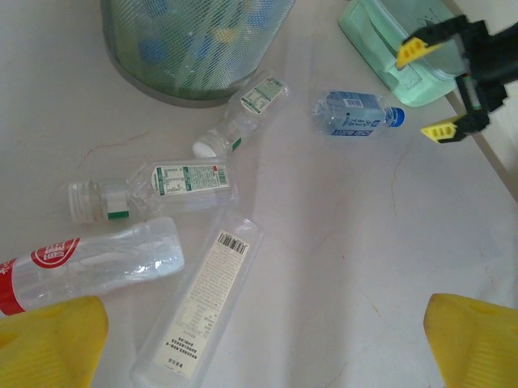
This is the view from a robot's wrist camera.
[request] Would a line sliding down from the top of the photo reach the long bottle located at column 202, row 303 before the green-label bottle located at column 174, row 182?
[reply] no
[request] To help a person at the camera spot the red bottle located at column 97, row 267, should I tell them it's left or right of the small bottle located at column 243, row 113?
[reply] left
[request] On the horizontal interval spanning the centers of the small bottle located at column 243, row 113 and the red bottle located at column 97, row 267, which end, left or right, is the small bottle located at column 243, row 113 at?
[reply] right
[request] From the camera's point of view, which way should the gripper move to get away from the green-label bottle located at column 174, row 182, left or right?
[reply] right
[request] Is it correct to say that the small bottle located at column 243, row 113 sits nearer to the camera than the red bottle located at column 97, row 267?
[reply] no
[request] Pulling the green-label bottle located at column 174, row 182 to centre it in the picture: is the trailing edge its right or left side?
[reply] left
